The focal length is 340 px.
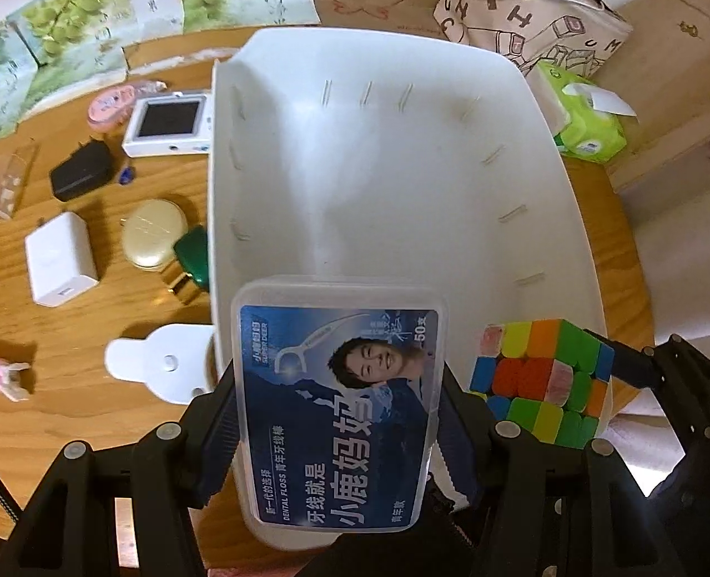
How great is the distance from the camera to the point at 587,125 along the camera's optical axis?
273 millimetres

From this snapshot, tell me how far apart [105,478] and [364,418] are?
7.1cm

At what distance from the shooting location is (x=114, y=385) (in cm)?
19.6

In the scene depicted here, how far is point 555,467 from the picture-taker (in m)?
0.07

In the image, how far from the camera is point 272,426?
8.9 centimetres

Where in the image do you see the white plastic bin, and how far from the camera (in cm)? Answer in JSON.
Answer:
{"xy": [555, 215], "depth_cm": 22.5}

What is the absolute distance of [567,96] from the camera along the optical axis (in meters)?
0.27

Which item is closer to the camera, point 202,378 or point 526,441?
point 526,441

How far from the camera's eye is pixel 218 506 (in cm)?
19.7

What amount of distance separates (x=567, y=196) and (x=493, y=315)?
0.11 meters

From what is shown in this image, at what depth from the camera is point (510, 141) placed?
0.26 meters

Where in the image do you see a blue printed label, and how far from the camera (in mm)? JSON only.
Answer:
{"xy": [340, 404], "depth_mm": 89}

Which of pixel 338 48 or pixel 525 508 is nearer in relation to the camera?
pixel 525 508

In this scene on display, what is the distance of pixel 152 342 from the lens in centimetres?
19.3

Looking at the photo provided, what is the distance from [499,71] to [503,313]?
0.685 ft

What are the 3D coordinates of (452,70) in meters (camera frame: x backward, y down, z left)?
(-0.239, -0.183, -0.086)

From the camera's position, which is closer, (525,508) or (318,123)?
(525,508)

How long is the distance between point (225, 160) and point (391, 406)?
0.500 ft

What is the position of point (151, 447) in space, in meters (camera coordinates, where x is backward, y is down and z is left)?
(-0.064, 0.039, 0.048)

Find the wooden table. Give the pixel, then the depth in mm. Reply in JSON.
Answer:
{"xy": [72, 426], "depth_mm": 180}
